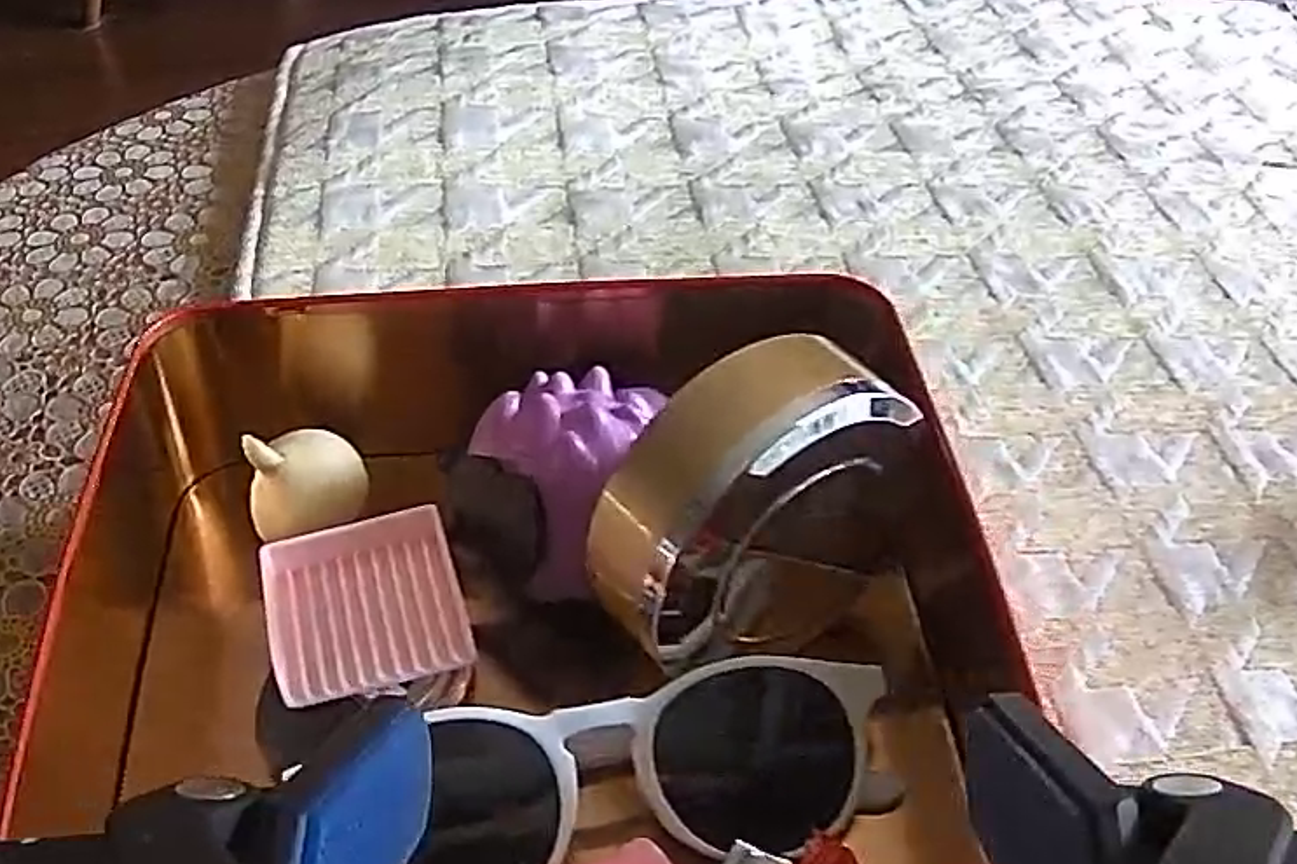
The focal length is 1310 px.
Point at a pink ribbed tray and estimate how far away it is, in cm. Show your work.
Position in the image: (369, 613)
Endpoints: (267, 631), (458, 583)
Apparent size = √((458 − 267)² + (631 − 583)²) = 197 px
True size ≈ 4.3 cm
Depth = focal length × true size ÷ apparent size = 1310 × 4.3 ÷ 197 = 28.6 cm
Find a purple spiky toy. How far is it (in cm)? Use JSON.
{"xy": [562, 432], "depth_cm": 27.8}
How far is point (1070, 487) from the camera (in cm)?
35.3
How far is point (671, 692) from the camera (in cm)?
25.7
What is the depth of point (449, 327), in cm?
31.2
